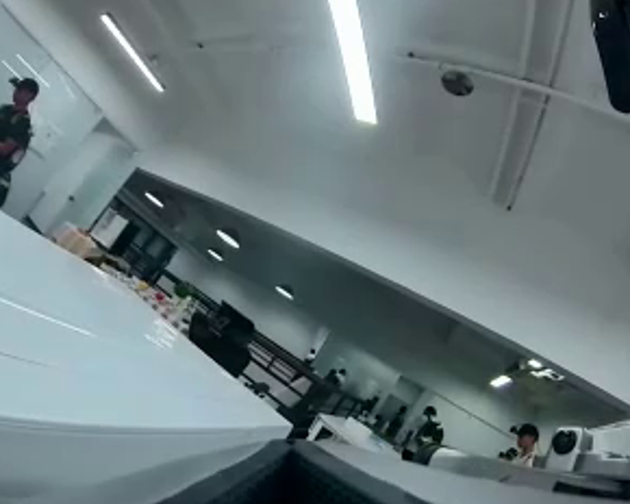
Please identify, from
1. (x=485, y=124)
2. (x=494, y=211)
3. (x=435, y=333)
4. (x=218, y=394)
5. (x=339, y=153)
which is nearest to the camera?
(x=218, y=394)

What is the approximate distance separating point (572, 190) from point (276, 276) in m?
3.844

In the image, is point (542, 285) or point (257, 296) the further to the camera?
point (257, 296)

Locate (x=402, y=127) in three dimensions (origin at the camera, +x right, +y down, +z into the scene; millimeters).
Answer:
(905, -1287, 3275)

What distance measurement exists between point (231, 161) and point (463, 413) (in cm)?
492.6

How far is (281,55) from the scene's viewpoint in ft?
10.901

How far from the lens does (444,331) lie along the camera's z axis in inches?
171.54

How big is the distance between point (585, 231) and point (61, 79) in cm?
629.4

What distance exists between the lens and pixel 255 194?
13.176 feet

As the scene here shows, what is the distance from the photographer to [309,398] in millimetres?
2812

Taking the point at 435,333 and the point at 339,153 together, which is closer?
the point at 339,153

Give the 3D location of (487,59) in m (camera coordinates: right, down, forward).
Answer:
(1.313, -1.471, 2.214)

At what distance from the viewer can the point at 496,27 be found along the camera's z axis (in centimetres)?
196.7

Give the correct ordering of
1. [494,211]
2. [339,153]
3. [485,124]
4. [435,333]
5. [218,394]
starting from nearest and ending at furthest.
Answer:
1. [218,394]
2. [485,124]
3. [494,211]
4. [339,153]
5. [435,333]

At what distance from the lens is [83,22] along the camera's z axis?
333.4 centimetres

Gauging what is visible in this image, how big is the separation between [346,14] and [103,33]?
12.941ft

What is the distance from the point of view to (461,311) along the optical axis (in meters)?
2.927

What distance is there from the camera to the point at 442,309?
9.914 ft

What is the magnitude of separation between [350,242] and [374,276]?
45.1 cm

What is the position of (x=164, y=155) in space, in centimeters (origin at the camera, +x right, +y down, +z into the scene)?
(-235.3, -157.0, 482.3)

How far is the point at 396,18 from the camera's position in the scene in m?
2.370

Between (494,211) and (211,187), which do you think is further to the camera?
(211,187)

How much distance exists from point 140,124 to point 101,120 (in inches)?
24.46
